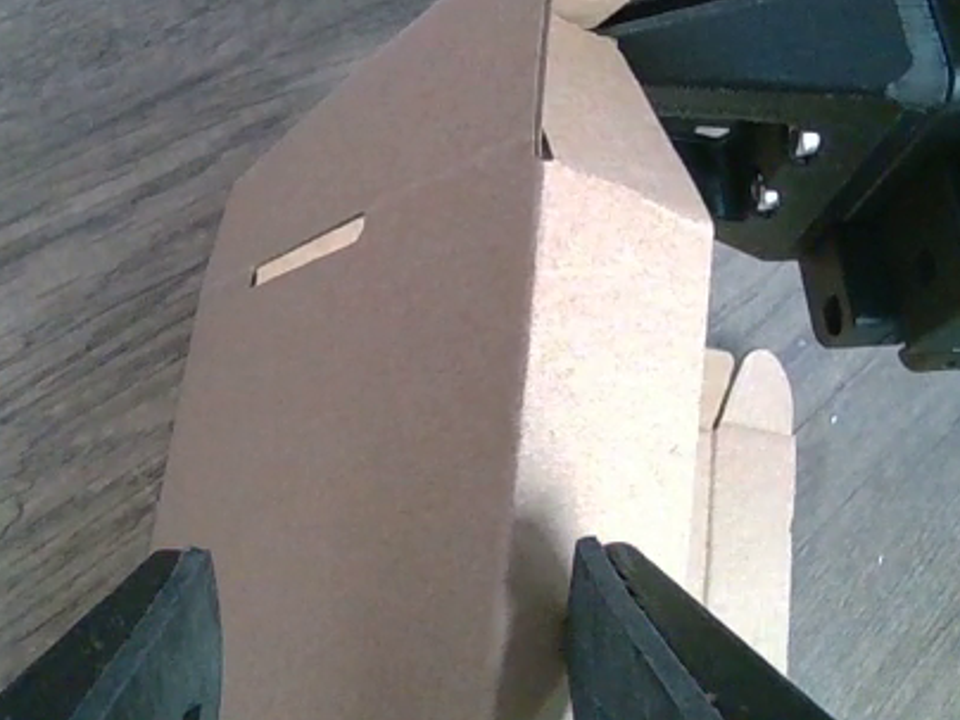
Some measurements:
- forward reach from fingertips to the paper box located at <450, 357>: 3 centimeters
